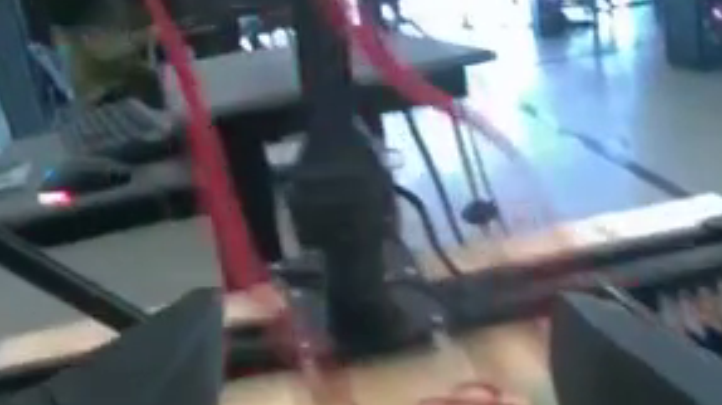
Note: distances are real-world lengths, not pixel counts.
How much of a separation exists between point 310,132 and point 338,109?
0.089 feet

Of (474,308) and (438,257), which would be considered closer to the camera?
(474,308)

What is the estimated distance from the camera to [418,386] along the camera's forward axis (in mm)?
612

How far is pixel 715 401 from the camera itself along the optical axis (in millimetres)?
75

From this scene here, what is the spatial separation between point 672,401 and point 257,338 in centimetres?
61.9

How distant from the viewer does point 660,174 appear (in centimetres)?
331.6

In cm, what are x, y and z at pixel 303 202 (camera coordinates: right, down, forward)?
(-4.6, 0.0, 63.0)

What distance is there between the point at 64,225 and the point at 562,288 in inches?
25.57

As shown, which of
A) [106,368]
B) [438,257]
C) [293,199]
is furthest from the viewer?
[438,257]

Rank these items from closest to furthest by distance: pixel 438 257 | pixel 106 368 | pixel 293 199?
pixel 106 368, pixel 293 199, pixel 438 257

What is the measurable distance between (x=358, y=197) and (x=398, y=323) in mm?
113

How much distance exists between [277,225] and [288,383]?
0.464 m

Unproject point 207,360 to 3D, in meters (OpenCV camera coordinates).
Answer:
(-0.018, 0.018, 0.093)

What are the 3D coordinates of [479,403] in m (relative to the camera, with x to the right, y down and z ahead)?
(0.082, 0.141, 0.578)

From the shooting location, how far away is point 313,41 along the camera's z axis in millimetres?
607

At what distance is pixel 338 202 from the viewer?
63.1cm

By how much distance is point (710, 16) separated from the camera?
4.583 metres

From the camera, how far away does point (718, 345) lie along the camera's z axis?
265 mm

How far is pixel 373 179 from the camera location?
629 millimetres

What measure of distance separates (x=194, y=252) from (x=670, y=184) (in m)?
2.578

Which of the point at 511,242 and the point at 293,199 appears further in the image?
the point at 511,242

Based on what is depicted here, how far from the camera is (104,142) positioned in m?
1.200

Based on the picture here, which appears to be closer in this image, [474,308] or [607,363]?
[607,363]
